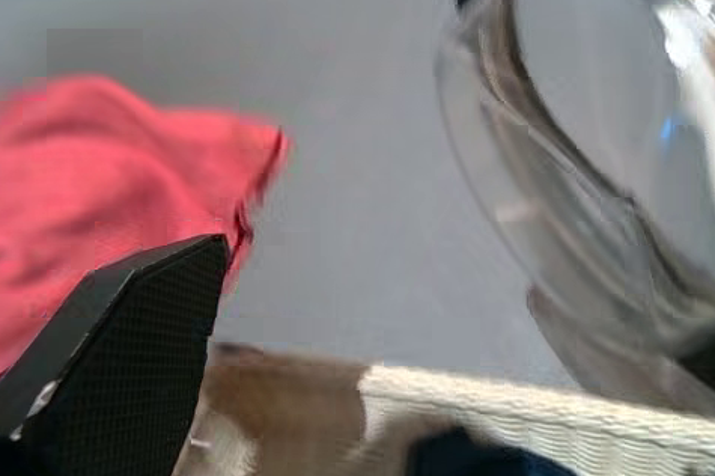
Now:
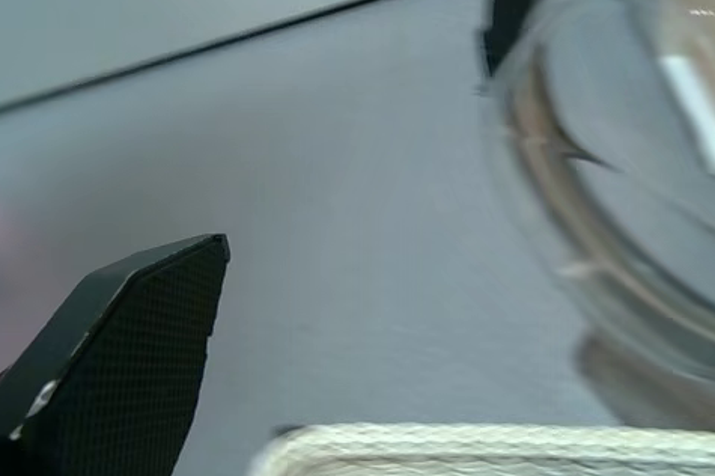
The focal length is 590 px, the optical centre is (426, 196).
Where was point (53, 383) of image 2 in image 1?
on the gripper
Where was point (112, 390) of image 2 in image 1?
on the gripper
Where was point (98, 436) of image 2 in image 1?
on the gripper
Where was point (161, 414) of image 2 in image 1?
on the gripper
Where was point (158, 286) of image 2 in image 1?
on the gripper
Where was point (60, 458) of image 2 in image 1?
on the gripper
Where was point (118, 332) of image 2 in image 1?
on the gripper
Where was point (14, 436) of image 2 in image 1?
on the gripper
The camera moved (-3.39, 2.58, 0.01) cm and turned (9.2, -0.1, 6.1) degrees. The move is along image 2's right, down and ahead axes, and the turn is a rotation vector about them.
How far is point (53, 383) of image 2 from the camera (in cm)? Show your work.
Same point in image 1: it moves with the camera, so can't triangulate
Depth by eye: about 6.1 cm
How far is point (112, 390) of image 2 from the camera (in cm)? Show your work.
Same point in image 1: it moves with the camera, so can't triangulate
Depth by eye: about 6.9 cm
